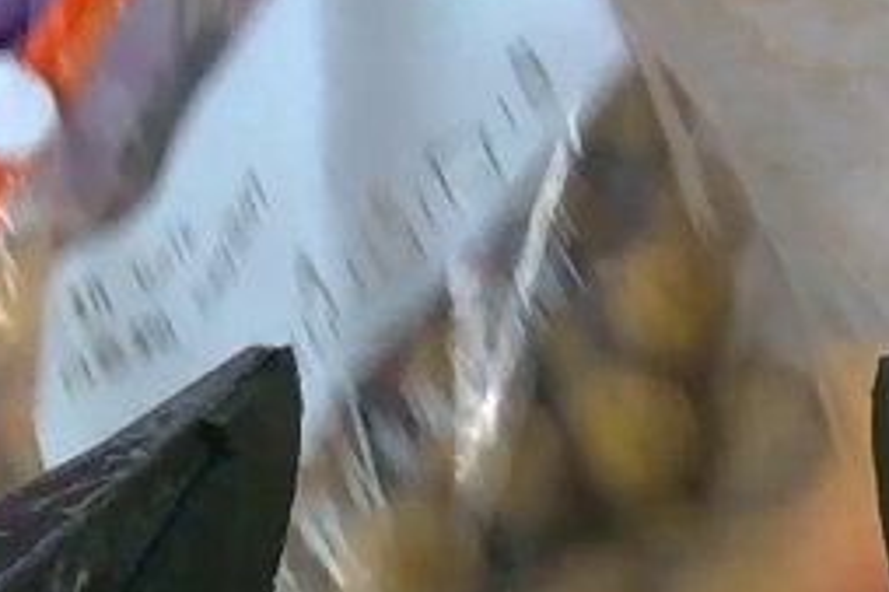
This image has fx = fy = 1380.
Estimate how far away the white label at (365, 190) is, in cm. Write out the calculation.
True size ≈ 4.9 cm
Edges: (215, 67), (451, 260)
Size in pixels = √((451 − 215)² + (260 − 67)²) = 305 px
Distance from the camera = focal length × true size / size in pixels = 1380 × 4.9 / 305 = 22.2 cm
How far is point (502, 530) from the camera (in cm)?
21.0
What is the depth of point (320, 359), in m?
0.199
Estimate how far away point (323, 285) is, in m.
0.200
